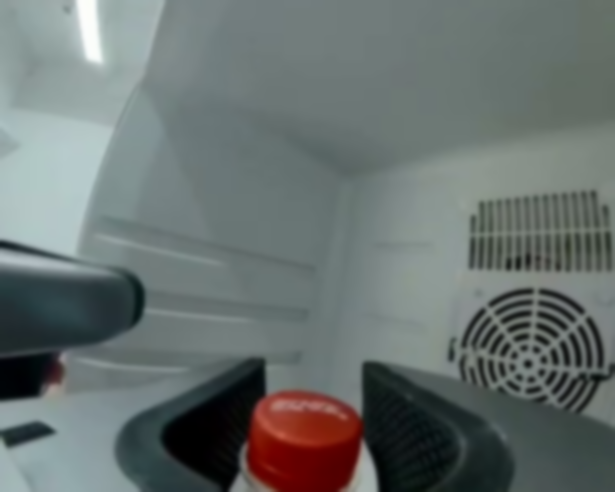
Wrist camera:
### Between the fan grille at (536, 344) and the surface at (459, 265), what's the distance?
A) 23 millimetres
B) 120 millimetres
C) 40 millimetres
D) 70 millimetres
D)

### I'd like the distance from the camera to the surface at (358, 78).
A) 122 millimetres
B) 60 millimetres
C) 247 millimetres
A)

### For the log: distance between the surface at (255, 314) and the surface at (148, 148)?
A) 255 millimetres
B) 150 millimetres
B)

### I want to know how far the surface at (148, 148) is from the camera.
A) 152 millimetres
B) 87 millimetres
A)

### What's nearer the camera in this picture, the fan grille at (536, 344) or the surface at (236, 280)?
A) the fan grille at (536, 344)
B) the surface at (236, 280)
A)

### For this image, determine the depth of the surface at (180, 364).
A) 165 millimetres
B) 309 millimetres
A)

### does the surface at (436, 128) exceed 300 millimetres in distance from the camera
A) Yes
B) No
B)

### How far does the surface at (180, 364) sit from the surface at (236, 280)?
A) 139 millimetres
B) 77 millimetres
B)

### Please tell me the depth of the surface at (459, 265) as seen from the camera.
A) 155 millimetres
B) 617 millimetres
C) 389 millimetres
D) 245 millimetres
A)

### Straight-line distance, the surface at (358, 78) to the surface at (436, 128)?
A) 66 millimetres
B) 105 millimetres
A)

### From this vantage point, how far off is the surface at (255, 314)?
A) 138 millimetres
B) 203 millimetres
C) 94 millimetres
B)

